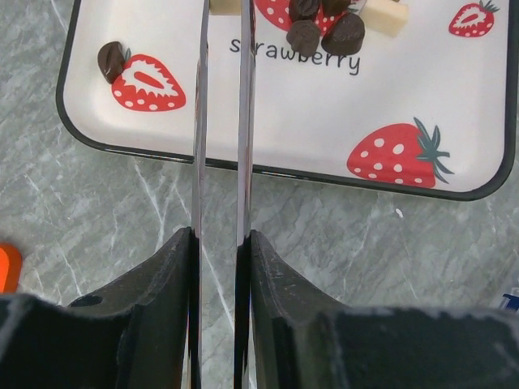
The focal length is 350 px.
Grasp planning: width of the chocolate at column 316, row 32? 25 mm
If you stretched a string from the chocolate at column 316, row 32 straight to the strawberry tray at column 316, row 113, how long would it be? 63 mm
